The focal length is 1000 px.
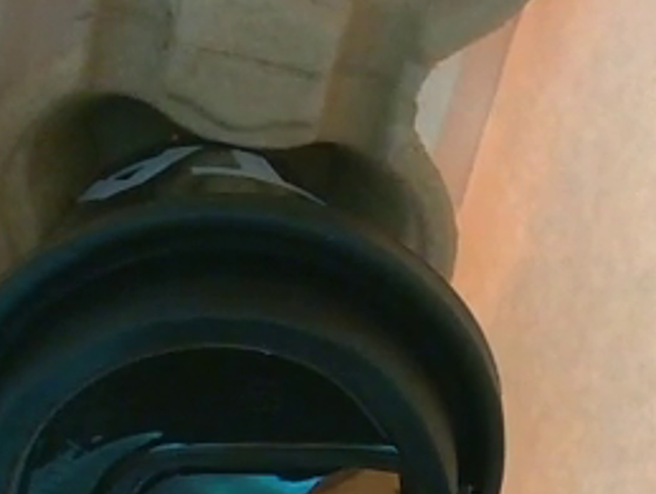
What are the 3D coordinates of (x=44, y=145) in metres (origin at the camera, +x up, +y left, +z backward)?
(0.016, 0.046, -0.159)

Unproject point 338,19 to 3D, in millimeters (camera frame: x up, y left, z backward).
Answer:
(33, -1, -155)

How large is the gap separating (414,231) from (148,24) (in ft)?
0.178

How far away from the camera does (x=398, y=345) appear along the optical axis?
0.445ft

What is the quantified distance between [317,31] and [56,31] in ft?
0.135

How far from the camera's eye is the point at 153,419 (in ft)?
0.430

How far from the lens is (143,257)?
13.4 centimetres

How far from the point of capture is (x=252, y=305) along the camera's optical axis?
0.422 feet

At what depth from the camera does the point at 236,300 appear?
0.422 feet

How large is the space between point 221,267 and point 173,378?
16mm

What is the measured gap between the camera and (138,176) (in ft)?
0.505

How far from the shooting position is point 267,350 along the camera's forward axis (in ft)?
0.419

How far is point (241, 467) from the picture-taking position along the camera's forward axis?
0.437 ft

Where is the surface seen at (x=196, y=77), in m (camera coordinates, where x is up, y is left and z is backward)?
(0.025, 0.020, -0.154)

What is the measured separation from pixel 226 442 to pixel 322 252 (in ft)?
0.094

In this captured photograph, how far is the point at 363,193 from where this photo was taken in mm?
168

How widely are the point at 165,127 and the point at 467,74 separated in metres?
0.052
